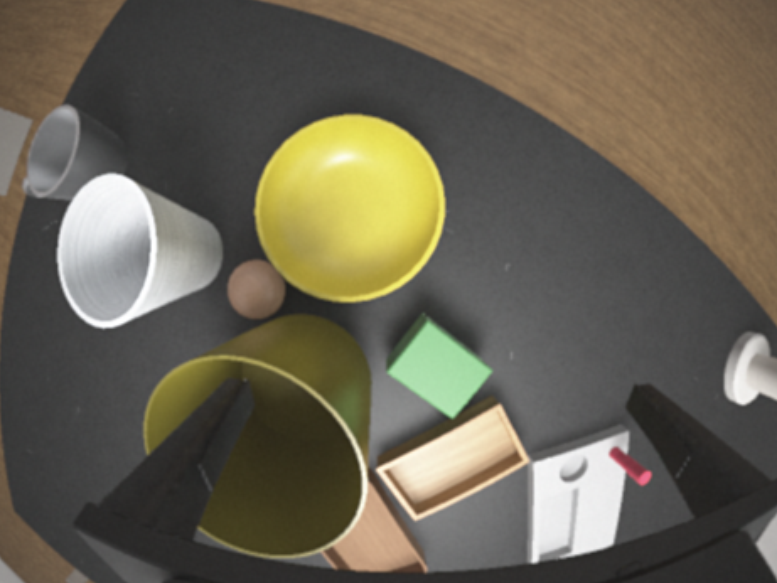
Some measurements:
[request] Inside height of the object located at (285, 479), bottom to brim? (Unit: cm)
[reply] 13 centimeters
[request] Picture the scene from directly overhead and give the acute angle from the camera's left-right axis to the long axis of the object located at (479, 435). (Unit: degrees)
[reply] 29°
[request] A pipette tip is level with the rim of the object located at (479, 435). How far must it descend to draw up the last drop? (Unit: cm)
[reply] 2 centimeters
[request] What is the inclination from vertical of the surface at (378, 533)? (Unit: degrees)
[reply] 90°
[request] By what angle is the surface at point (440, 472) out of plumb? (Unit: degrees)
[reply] 90°
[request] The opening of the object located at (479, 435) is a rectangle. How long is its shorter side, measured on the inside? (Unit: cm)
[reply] 6 centimeters
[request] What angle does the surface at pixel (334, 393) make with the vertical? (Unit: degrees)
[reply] 0°
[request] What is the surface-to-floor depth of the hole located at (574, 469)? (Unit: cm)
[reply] 1 centimeter
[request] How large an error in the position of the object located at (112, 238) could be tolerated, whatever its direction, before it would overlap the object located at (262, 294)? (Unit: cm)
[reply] 2 centimeters
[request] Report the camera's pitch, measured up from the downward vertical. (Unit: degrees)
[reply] 4°
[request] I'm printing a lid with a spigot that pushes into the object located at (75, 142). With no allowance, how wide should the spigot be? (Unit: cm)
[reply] 7 centimeters
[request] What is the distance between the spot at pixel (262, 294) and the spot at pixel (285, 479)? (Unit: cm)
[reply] 13 centimeters
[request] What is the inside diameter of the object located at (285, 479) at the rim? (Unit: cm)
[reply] 11 centimeters
